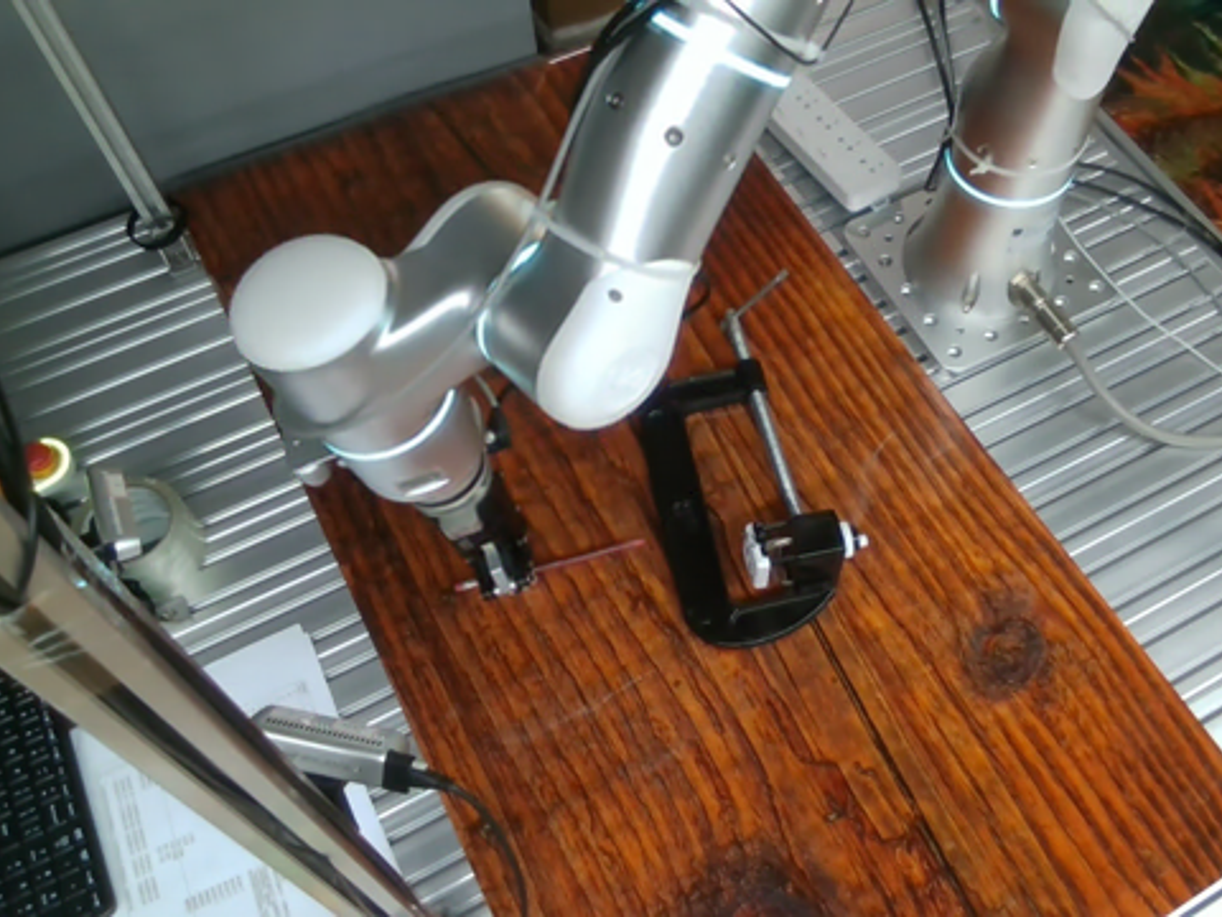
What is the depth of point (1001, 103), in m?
1.022
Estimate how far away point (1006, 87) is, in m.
1.009
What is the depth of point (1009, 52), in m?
0.986
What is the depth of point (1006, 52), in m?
0.989
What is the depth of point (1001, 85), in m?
1.012
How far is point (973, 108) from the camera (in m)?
1.053
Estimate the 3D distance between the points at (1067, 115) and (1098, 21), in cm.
11.5
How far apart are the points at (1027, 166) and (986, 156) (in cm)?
3.8
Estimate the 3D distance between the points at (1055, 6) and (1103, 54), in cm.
7.4
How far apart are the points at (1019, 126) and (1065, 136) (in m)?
0.045
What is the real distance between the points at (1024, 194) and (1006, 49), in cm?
15.3
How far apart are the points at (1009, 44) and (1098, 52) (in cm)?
7.4
